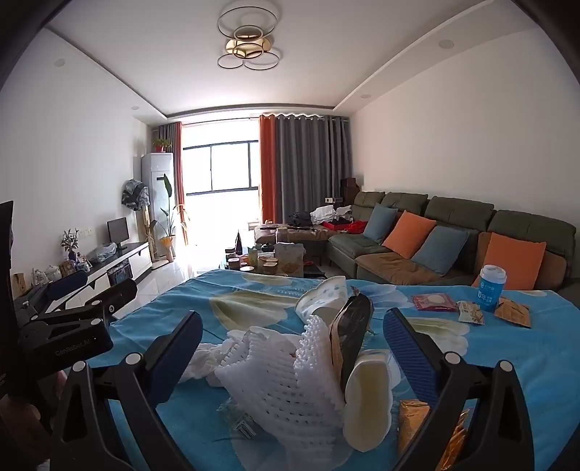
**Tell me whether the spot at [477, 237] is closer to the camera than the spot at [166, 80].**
Yes

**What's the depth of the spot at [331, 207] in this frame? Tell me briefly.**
About 10.4 ft.

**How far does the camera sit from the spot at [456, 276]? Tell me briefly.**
About 3.8 ft from the camera.

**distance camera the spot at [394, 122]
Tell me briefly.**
Estimated at 7.3 ft.

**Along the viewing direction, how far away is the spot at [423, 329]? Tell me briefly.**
It's roughly 0.9 ft from the lens.

